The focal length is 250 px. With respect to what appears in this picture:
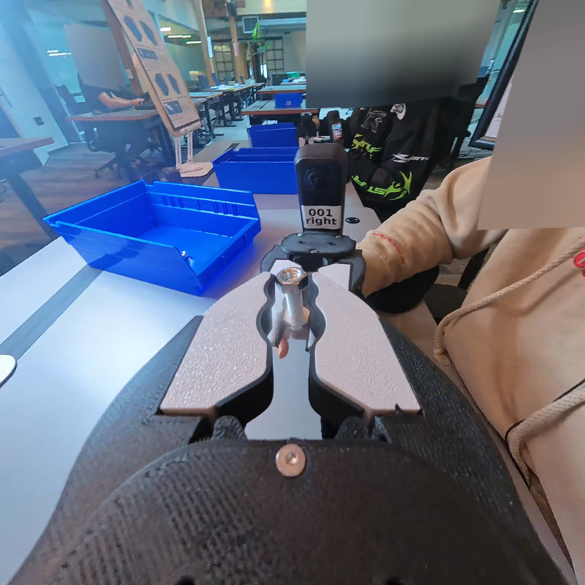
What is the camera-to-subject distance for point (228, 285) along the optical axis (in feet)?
1.388

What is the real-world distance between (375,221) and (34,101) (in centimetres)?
643.9

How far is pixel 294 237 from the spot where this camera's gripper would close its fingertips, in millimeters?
122

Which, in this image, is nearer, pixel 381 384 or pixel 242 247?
pixel 381 384

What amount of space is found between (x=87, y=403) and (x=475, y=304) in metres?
0.435

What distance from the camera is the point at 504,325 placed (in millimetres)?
244

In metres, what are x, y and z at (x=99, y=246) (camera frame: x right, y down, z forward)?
(-0.317, -0.075, 0.403)

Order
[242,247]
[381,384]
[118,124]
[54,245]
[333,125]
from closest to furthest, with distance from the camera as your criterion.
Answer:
1. [381,384]
2. [242,247]
3. [54,245]
4. [333,125]
5. [118,124]

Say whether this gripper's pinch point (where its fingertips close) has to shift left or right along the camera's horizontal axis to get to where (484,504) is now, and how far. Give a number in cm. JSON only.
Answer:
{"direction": "right", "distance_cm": 3.7}

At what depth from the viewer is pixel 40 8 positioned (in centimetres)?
380.7

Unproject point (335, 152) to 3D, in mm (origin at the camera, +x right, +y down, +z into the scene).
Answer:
(35, -114, 201)

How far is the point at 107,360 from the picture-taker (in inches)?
12.42

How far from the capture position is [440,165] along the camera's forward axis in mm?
3171

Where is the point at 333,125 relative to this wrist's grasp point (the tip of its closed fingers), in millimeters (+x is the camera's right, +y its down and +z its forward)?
(151, -604, 753)

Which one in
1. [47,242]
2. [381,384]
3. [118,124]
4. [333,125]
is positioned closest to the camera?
[381,384]

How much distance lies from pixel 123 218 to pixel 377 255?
52.2 centimetres

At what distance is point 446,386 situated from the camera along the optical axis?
0.069 m

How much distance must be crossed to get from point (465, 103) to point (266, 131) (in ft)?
2.735

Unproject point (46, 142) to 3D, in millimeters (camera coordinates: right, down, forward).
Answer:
(-1584, -968, 1581)

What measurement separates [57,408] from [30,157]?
214.2cm

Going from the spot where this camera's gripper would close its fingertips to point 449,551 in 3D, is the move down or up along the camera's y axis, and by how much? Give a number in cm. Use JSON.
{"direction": "down", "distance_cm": 5.0}

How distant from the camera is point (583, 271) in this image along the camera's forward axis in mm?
201

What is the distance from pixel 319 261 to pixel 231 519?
0.204 m

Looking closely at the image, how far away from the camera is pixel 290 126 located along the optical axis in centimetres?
135.4

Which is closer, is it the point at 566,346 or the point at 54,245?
the point at 566,346

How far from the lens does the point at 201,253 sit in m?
0.497

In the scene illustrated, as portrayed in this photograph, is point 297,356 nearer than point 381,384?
No
